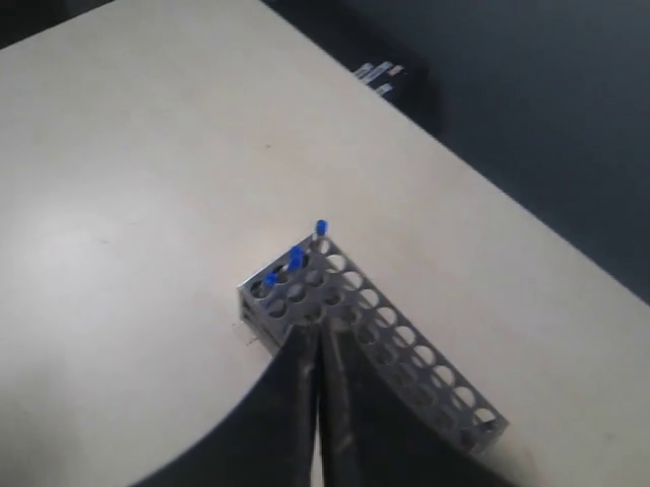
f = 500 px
depth of the blue caps at 296,260
About 507 mm.

Compare the depth of the rack at 377,324 and the spot at pixel 217,102; which is closer to the camera?
The rack at 377,324.

How much distance separates the camera from the spot at pixel 436,360?
About 484 mm.

ok so the spot at pixel 425,309 and the spot at pixel 645,245, which one is further away from the camera in this shot
The spot at pixel 645,245.

How far away from the viewer does the spot at pixel 524,84 sit?
About 958 mm.

Checking: how far is the spot at pixel 444,236 from my camera right now?
About 656 mm.

Depth estimate for the spot at pixel 476,107, please.
About 1075 mm.

